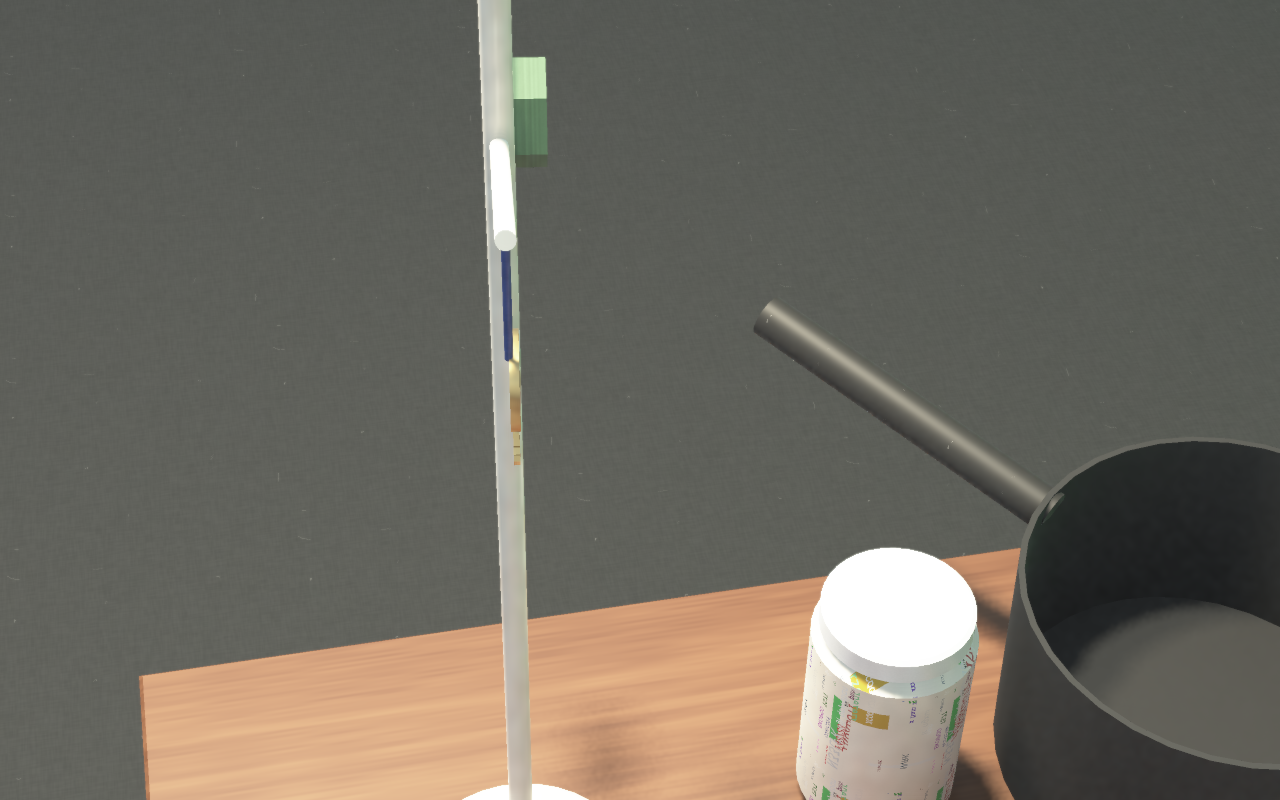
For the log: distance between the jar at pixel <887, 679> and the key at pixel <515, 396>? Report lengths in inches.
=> ~14.4 in
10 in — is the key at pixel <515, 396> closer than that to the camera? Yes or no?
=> No
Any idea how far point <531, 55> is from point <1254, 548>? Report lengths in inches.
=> ~68.4 in
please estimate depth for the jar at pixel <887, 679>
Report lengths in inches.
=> ~38.5 in
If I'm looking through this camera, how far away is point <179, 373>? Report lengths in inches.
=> ~91.4 in
